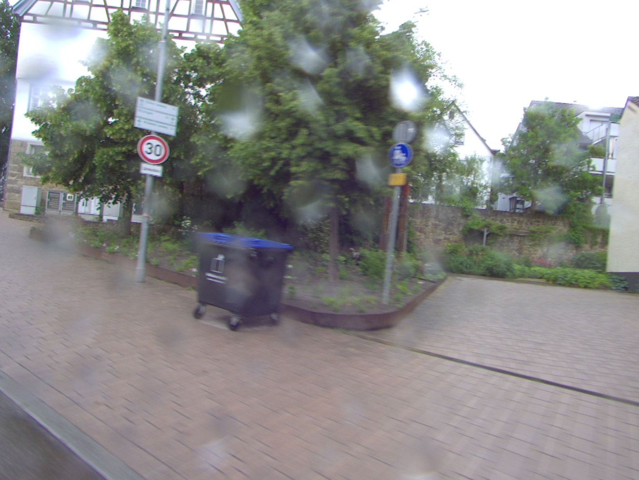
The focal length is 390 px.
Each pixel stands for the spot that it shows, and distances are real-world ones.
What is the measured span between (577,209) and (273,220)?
22876 mm

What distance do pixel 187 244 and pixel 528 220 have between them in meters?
24.5

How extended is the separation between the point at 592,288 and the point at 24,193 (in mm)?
27256

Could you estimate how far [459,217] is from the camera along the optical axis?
29.0 m

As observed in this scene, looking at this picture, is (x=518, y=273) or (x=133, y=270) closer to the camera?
(x=133, y=270)

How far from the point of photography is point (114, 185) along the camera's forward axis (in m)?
15.0

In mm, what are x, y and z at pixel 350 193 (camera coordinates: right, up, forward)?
(605, 865, 7641)

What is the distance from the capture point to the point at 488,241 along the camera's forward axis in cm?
2370

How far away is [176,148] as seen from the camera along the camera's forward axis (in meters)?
13.5

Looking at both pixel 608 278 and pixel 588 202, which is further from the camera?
pixel 588 202

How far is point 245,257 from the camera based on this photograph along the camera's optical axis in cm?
553

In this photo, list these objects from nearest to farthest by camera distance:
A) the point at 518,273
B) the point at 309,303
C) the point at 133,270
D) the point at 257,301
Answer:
the point at 257,301 < the point at 309,303 < the point at 133,270 < the point at 518,273

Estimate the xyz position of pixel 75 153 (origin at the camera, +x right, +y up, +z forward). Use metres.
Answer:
(-7.29, 2.47, 12.24)

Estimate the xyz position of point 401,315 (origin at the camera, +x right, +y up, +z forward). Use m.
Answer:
(1.51, -1.34, 7.14)

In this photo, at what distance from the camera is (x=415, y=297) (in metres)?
8.77

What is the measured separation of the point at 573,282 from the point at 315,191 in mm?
13889

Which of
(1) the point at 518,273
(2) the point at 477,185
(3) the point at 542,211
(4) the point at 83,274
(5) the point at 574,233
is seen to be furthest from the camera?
(2) the point at 477,185

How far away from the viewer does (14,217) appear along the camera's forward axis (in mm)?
21287

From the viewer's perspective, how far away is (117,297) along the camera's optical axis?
24.2 feet

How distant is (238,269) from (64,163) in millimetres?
9944

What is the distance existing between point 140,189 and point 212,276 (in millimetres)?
7621

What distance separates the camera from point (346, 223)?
2152 centimetres
